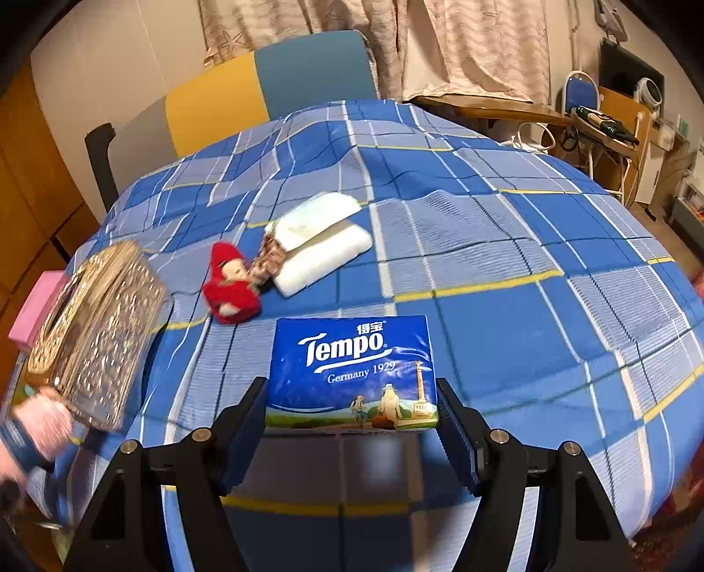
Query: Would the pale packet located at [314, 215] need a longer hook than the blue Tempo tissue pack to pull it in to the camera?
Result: yes
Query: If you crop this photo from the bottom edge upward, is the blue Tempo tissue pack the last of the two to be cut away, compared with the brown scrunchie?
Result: no
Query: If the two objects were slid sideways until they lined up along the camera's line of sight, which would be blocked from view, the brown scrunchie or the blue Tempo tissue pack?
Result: the brown scrunchie
